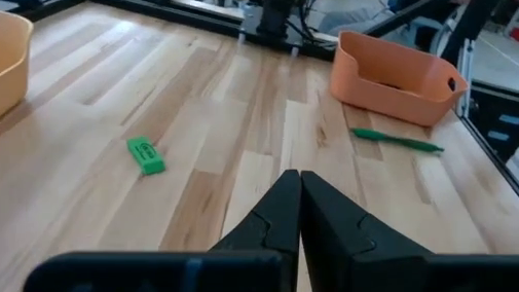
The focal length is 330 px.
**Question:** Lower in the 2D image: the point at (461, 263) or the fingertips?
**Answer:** The point at (461, 263) is lower in the 2D image.

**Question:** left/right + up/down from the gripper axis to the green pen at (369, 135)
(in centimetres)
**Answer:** Move 11.8 centimeters to the right and 10.8 centimeters down.

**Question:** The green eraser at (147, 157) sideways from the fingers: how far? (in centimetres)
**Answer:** Approximately 13.3 centimeters to the left.

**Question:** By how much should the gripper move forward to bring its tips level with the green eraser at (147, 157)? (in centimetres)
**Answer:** 19.3 centimeters more.

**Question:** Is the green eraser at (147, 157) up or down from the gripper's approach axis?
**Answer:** Go down.

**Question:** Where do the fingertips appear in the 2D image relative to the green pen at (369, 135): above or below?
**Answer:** In the 2D image, the fingertips are below the green pen at (369, 135).

